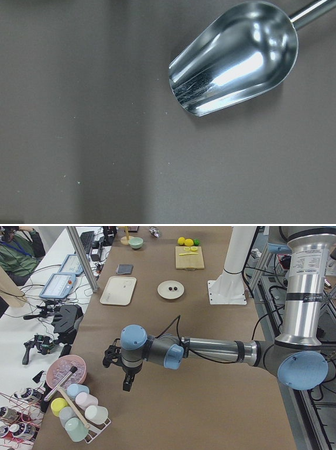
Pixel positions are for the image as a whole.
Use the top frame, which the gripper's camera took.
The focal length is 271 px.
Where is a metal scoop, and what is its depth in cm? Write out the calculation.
Position in the image: (234, 59)
Opposite edges: (225, 12), (286, 75)
Apparent size = √((286 − 225)² + (75 − 12)²) = 88 px
Real size ≈ 9.8 cm
Distance from the camera = focal length × real size / apparent size = 271 × 9.8 / 88 = 30.2 cm
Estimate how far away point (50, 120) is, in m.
0.342
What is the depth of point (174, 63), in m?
0.320
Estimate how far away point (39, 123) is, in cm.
34.3
